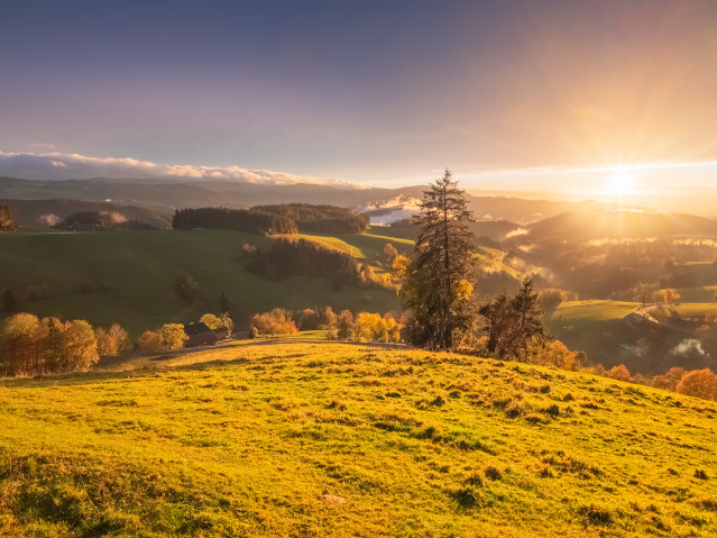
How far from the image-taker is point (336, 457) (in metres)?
15.8

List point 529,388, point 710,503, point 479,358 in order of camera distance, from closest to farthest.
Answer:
1. point 710,503
2. point 529,388
3. point 479,358

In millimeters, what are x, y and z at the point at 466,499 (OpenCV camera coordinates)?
(3574, 7631, 13365)

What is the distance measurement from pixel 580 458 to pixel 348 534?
1092cm

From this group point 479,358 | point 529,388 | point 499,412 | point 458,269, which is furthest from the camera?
point 458,269

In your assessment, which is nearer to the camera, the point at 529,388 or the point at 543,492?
the point at 543,492

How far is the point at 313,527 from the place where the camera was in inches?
454

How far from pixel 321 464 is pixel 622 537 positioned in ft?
32.1

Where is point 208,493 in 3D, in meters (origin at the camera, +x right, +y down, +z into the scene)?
(-4.52, 6.86, 12.54)

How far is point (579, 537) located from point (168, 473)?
1262 cm

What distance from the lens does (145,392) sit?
24.0 m

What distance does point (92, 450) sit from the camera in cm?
1415

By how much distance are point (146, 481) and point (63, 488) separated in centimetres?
220

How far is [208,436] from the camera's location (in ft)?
56.3

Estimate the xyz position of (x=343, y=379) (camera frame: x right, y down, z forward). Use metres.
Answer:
(-0.92, 7.67, 28.05)

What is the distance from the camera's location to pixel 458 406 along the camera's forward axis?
2282 cm

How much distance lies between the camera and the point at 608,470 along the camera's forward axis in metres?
16.1

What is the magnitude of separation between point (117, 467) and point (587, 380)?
101ft

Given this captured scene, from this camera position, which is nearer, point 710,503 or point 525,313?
point 710,503

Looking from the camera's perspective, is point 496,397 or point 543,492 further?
point 496,397

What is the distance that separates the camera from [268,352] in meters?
43.1

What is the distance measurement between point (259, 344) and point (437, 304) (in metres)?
24.4

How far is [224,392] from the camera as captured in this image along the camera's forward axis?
24.2m
